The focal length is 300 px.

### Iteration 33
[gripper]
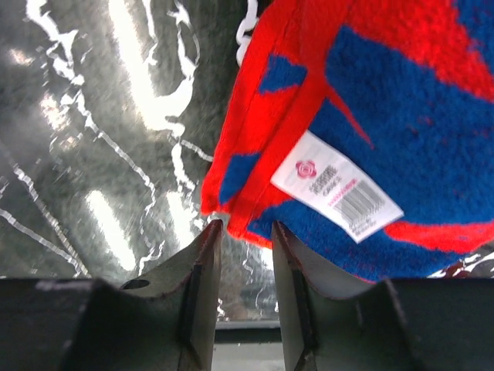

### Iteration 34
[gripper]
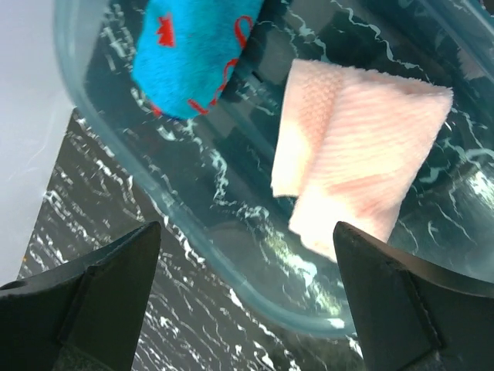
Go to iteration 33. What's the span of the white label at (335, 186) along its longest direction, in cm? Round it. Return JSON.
{"estimate_cm": 5}
